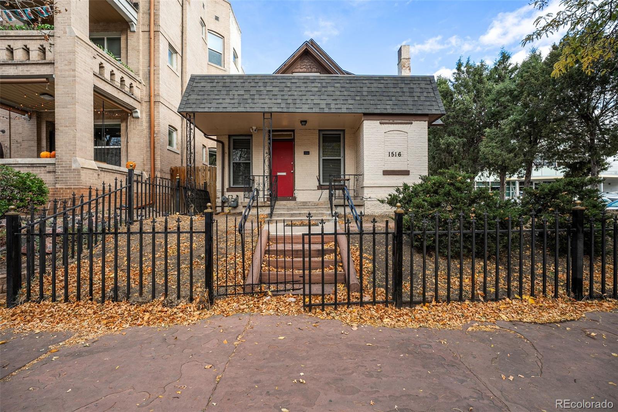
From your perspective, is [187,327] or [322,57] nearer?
[187,327]

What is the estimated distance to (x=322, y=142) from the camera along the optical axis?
12.4 meters

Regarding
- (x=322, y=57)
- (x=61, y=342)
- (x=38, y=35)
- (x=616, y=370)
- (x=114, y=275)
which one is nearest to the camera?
(x=616, y=370)

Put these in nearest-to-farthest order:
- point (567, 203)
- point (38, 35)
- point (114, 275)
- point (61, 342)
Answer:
point (61, 342), point (114, 275), point (567, 203), point (38, 35)

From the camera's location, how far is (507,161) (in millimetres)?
16453

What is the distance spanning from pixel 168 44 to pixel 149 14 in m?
1.49

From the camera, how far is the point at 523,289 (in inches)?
186

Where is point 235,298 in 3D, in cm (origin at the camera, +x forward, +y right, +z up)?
(428, -107, -135)

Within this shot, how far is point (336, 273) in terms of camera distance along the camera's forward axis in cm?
386

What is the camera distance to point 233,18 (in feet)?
72.6

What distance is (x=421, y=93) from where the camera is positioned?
35.8 feet

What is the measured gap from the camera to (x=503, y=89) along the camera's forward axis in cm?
1834

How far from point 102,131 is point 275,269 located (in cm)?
1144

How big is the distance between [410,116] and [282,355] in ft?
32.9

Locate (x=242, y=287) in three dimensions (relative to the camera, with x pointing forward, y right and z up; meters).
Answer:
(4.55, -1.04, -1.27)

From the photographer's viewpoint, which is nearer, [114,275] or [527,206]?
[114,275]

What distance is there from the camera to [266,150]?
12.1 m

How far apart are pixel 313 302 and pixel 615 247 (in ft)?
14.5

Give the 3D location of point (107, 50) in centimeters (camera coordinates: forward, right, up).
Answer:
(1281, -884, 681)

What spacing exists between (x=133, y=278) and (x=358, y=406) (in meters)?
4.11

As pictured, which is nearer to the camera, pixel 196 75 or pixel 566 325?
pixel 566 325

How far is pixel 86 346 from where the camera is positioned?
3.16 metres

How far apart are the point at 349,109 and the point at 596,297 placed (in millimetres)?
8204
